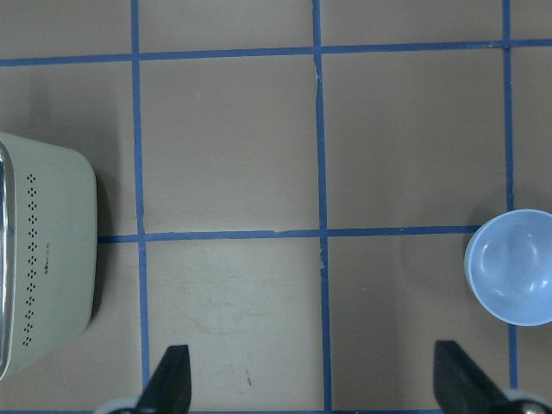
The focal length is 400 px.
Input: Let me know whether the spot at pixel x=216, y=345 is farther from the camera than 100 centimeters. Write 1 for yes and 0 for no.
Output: 0
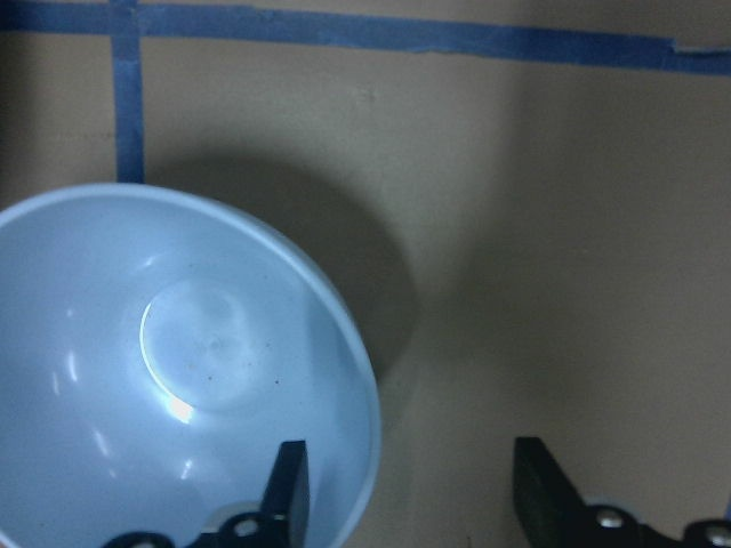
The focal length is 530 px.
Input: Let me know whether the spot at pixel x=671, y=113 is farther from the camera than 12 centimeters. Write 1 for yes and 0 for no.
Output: 1
